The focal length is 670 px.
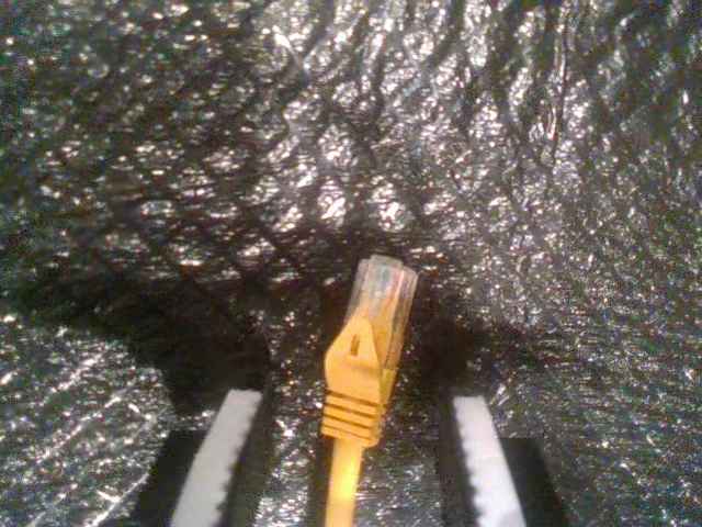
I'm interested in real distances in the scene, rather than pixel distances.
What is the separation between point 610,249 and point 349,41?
0.246ft

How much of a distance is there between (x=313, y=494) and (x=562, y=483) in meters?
0.062

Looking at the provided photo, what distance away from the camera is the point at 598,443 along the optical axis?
16.5 centimetres

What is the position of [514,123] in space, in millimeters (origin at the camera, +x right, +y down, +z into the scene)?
(32, -29, 139)

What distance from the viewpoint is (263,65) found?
0.125 meters

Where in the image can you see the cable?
[369, 350]

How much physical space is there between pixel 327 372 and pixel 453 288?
3.5cm

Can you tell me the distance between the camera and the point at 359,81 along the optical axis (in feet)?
0.425

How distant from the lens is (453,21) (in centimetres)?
13.1

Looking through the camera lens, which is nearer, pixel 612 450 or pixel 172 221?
pixel 172 221

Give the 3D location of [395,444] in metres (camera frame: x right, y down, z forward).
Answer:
(0.008, 0.041, 0.152)

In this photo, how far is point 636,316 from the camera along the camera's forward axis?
0.159 meters

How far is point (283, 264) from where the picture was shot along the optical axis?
13.5cm

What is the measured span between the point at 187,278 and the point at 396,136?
50 millimetres

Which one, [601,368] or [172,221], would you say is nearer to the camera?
[172,221]

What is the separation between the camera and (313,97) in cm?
12.8

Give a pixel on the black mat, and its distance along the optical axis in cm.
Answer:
(525, 165), 14.2 cm

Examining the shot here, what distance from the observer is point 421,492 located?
0.156 meters
